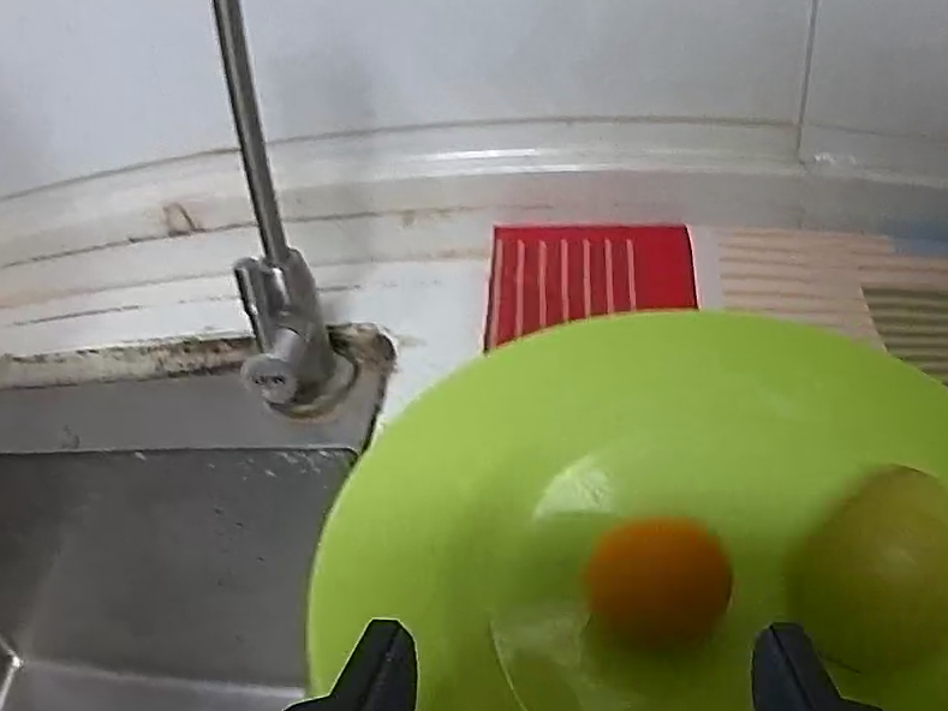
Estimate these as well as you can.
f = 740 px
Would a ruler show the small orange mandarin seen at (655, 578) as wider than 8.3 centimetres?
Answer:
no
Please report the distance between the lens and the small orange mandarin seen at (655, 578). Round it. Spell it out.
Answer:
seventeen centimetres
